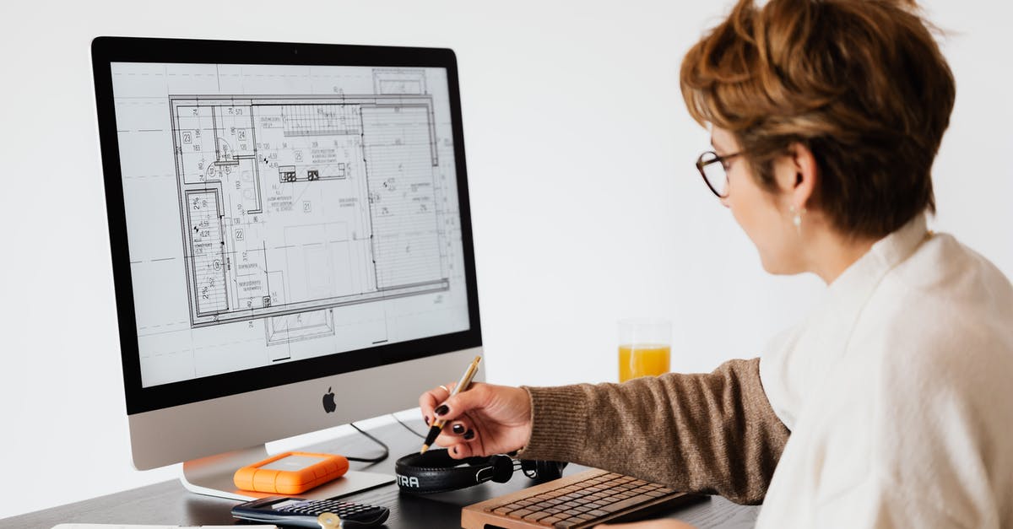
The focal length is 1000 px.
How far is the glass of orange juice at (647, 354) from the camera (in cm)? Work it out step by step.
Edges: (644, 318), (644, 377)
Physical size ≈ 9.9 cm
Apparent size = 377 - 318 = 59 px
Depth = focal length * physical size / apparent size = 1000 * 9.9 / 59 = 167.8 cm
